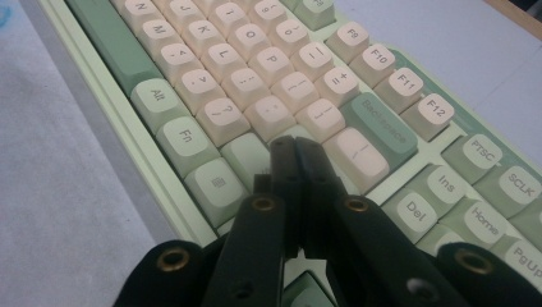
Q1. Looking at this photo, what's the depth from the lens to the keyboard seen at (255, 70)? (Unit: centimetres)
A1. 13.5

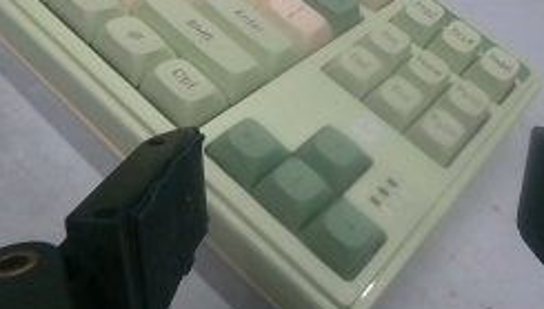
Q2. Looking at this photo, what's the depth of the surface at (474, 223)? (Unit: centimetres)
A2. 18.1

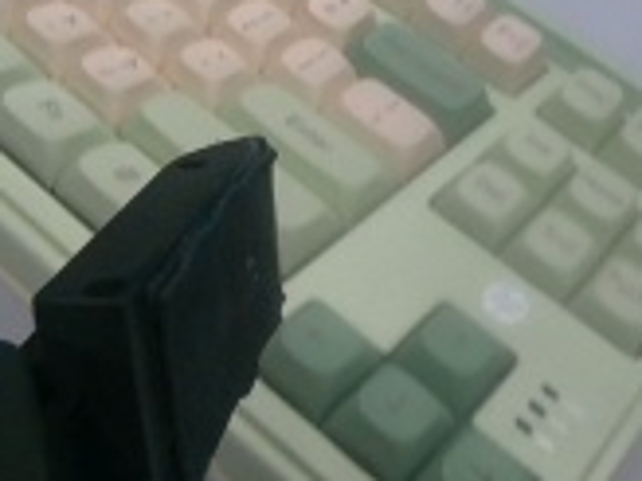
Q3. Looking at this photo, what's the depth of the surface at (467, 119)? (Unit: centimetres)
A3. 20.4

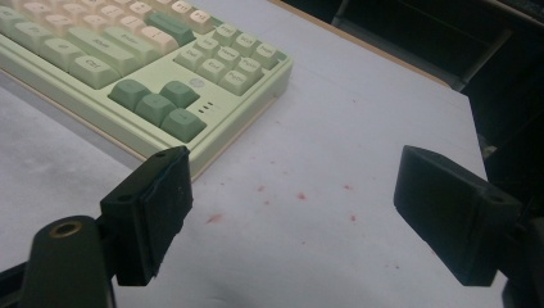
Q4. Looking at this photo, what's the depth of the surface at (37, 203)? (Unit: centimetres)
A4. 13.0

